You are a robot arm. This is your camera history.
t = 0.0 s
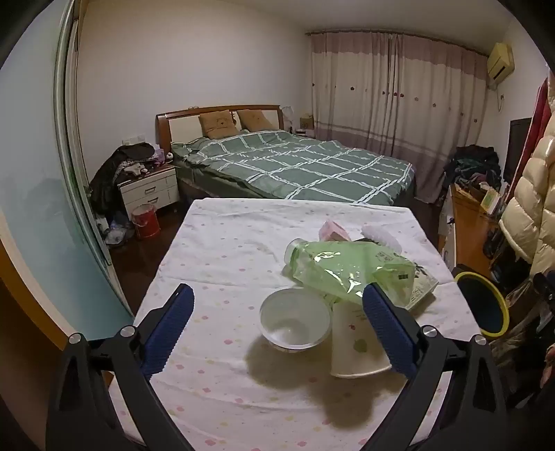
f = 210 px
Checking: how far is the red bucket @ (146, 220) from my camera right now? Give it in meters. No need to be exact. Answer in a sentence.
The red bucket @ (146, 220) lies at roughly 1.6 m from the camera.
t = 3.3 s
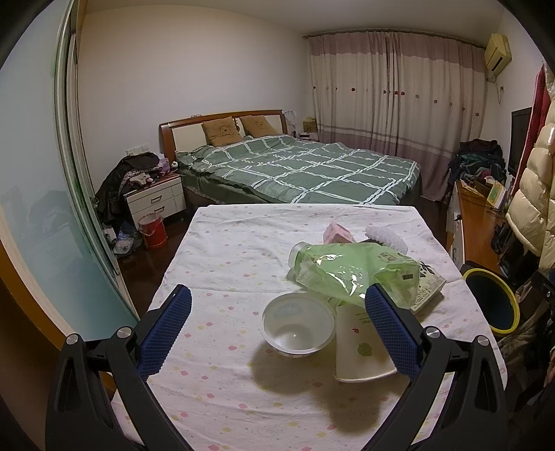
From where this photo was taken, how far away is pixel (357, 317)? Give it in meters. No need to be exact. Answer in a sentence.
The camera sees pixel (357, 317) at a depth of 0.2 m.
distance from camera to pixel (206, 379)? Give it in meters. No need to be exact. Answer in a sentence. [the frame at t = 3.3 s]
Along the camera's viewing axis, pixel (206, 379) is 0.2 m out.
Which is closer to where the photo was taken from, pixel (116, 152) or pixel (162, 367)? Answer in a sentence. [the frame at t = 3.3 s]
Of pixel (116, 152) and pixel (162, 367), the lower depth value goes to pixel (162, 367).
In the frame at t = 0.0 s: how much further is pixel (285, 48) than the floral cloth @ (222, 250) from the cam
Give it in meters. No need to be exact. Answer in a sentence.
The front-to-back separation from the floral cloth @ (222, 250) back to pixel (285, 48) is 2.1 m.
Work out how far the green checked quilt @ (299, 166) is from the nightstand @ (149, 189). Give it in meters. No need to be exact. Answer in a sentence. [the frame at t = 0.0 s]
The distance of the green checked quilt @ (299, 166) from the nightstand @ (149, 189) is about 1.3 m.
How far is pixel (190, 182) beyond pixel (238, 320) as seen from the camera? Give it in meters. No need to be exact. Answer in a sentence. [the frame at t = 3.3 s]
The depth gap between pixel (238, 320) and the farther pixel (190, 182) is 1.5 m.
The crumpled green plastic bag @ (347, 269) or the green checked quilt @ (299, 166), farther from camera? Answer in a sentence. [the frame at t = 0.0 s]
Ranking the crumpled green plastic bag @ (347, 269) and the green checked quilt @ (299, 166) by depth, the farther comes out as the green checked quilt.
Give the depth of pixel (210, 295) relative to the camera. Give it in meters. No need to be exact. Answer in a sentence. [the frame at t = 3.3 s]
The distance between the camera and pixel (210, 295) comes out to 0.3 m.
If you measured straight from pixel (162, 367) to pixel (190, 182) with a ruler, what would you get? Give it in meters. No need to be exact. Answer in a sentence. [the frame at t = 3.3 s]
Measured in 3D, the distance from pixel (162, 367) to pixel (190, 182) is 1.8 m.
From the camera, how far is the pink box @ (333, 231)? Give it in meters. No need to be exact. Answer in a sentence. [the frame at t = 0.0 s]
The pink box @ (333, 231) lies at roughly 0.3 m from the camera.
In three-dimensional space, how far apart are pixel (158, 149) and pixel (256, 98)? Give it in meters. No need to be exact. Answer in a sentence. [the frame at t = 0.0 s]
Measured point to point, pixel (158, 149) and pixel (256, 98) are 1.6 m apart.
